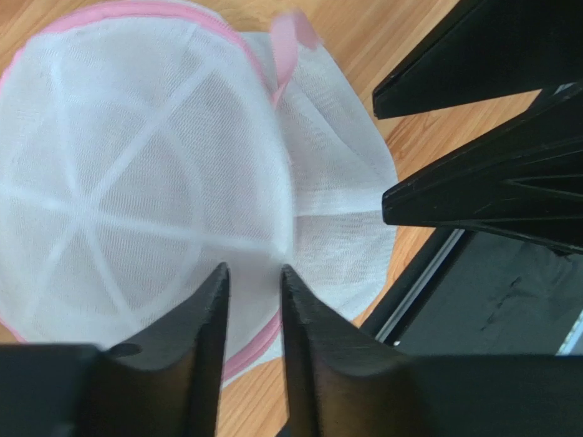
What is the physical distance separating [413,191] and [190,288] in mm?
82

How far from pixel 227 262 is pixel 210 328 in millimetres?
50

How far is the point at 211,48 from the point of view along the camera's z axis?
14.6 centimetres

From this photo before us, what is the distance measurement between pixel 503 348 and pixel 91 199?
11.49 inches

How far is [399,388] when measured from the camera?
3.9cm

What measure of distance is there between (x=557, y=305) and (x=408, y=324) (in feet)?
0.43

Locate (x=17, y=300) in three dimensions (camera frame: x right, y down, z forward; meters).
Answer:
(-0.109, 0.033, 0.150)

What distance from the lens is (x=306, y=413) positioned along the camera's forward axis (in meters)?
0.08

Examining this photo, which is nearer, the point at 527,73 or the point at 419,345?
the point at 527,73

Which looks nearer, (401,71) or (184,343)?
(184,343)

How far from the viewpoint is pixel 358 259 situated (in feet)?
0.60

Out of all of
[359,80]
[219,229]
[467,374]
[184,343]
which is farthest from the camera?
[359,80]

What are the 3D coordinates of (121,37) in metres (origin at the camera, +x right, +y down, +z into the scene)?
(-0.064, -0.068, 0.146)

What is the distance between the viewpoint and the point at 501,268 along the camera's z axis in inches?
11.88

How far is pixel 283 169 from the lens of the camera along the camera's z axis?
14.3 cm

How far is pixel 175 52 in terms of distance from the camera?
0.14 m

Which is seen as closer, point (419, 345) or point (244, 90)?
point (244, 90)

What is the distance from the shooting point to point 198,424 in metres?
0.08

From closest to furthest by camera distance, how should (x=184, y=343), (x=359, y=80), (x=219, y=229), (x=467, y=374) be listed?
1. (x=467, y=374)
2. (x=184, y=343)
3. (x=219, y=229)
4. (x=359, y=80)

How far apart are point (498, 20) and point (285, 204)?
0.283 feet

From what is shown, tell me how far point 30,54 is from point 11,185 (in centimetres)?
5.3

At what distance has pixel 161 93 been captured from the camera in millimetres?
144

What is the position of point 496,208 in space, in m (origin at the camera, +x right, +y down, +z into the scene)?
(0.058, -0.003, 0.122)
